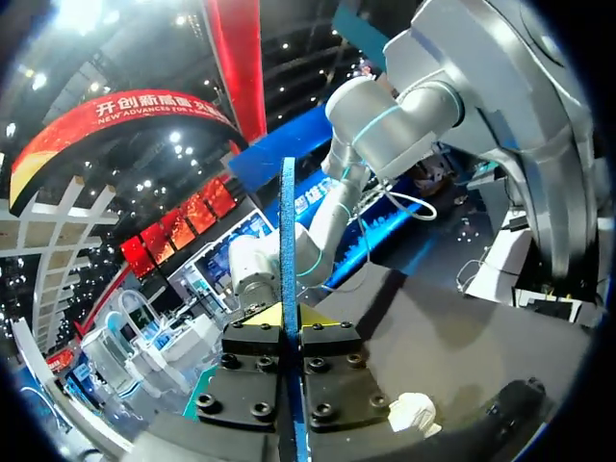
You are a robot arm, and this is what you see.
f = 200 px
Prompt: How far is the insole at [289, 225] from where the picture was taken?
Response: From where the picture was taken, the insole at [289, 225] is about 9.9 centimeters away.

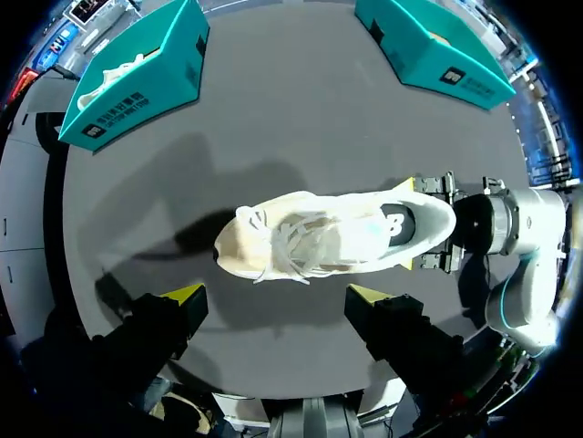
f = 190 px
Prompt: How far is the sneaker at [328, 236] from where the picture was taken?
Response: From where the picture was taken, the sneaker at [328, 236] is about 17.6 centimeters away.

